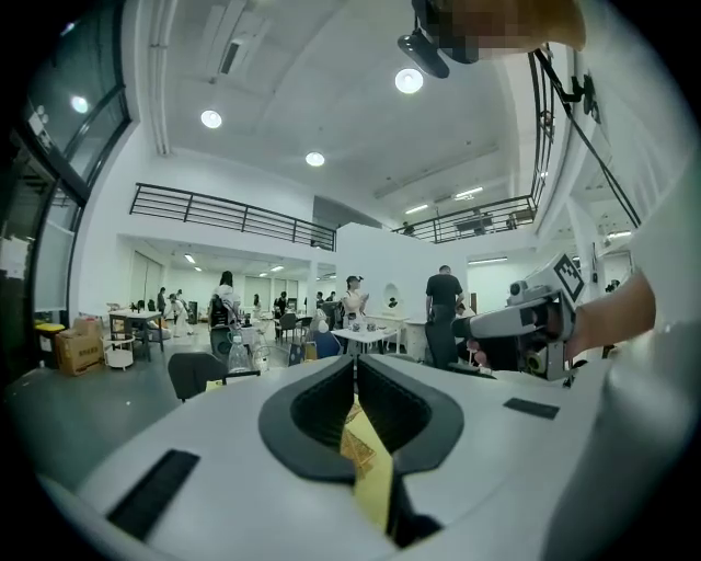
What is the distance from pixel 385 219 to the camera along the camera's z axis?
7750 mm

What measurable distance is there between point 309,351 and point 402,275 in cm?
344.0

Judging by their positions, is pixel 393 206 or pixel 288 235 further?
pixel 393 206

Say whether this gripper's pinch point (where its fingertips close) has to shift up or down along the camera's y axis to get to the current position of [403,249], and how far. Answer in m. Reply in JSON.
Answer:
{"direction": "up", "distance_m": 0.736}

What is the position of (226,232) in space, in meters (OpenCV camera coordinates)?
(-3.077, -1.101, 3.416)

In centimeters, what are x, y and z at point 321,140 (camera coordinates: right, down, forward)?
(-89.2, -401.1, 399.4)

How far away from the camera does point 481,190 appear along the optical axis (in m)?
5.501

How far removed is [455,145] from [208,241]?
734.9 cm

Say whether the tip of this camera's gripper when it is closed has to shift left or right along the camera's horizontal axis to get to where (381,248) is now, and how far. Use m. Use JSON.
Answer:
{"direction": "right", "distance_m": 0.772}

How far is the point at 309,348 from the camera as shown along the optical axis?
0.688 m

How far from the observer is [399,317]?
11.815 feet

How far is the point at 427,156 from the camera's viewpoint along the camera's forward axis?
4498mm

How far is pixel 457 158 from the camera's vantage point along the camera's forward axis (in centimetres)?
434.1

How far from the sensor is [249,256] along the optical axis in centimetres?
426.0

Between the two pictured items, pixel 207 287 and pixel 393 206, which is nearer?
pixel 207 287

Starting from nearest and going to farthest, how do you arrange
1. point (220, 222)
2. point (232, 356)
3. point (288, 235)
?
1. point (232, 356)
2. point (220, 222)
3. point (288, 235)

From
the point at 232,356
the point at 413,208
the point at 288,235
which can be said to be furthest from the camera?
the point at 413,208

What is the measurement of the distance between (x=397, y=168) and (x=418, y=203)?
2.725 metres

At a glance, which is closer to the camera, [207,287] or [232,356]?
[232,356]

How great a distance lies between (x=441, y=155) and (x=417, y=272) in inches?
168.52

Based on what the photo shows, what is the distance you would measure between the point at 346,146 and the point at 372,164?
3.917ft

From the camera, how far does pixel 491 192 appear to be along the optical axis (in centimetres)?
549.9

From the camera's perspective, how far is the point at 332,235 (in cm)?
610.7

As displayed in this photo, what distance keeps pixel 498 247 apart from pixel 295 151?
6378 millimetres

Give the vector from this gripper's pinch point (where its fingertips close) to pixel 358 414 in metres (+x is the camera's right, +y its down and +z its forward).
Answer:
(0.020, 0.530, 0.476)

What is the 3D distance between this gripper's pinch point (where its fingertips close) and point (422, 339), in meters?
3.370

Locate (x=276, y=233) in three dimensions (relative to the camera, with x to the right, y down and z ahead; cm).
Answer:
(-221.7, -129.1, 454.5)
